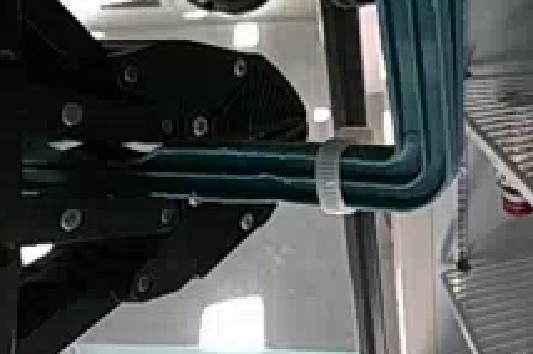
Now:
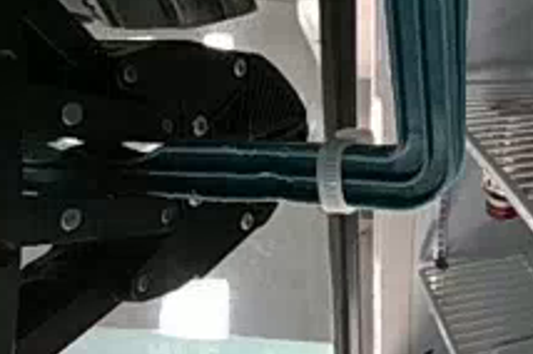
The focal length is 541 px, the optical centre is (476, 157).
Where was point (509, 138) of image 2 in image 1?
[519, 128]
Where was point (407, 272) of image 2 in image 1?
[429, 277]
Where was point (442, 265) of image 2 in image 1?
[463, 267]
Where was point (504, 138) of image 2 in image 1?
[514, 128]
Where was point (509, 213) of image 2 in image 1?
[525, 207]
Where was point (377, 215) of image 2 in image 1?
[394, 220]
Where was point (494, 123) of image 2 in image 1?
[503, 114]
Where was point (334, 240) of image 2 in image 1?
[353, 246]
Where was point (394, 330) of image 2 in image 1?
[420, 337]
